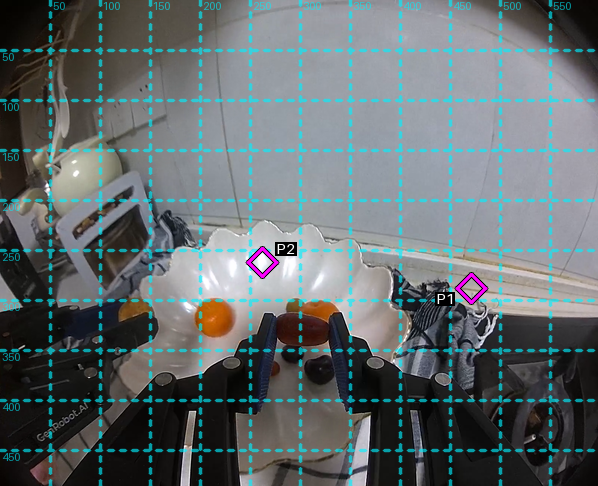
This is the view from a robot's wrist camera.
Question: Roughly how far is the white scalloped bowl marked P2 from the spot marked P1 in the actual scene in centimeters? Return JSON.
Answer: {"value_cm": 31}

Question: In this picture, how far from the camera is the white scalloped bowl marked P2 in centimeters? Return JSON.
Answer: {"value_cm": 30}

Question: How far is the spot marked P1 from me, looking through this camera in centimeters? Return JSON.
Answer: {"value_cm": 28}

